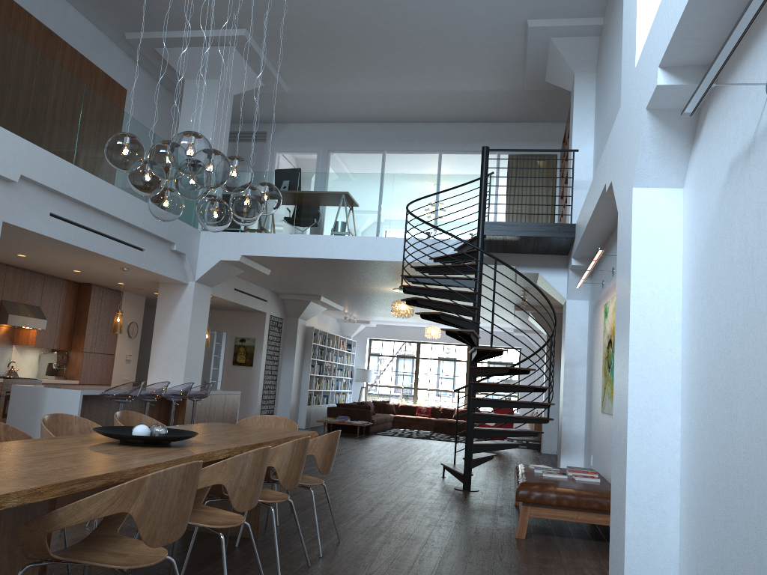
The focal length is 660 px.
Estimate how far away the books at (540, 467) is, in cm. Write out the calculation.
Edges: (528, 467), (553, 468)
Real span ~ 25.0 cm
Span in pixels = sqrt((553 - 528)**2 + (468 - 467)**2) = 25 px
Distance = focal length * real span / span in pixels = 660 * 25.0 / 25 = 660.0 cm
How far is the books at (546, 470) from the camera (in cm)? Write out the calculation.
Edges: (533, 469), (560, 470)
Real span ~ 26.0 cm
Span in pixels = sqrt((560 - 533)**2 + (470 - 469)**2) = 27 px
Distance = focal length * real span / span in pixels = 660 * 26.0 / 27 = 635.6 cm
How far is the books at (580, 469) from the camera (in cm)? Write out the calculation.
Edges: (566, 470), (595, 470)
Real span ~ 29.4 cm
Span in pixels = 595 - 566 = 29 px
Distance = focal length * real span / span in pixels = 660 * 29.4 / 29 = 669.1 cm
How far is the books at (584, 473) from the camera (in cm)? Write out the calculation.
Edges: (566, 470), (598, 474)
Real span ~ 31.9 cm
Span in pixels = sqrt((598 - 566)**2 + (474 - 470)**2) = 32 px
Distance = focal length * real span / span in pixels = 660 * 31.9 / 32 = 657.9 cm
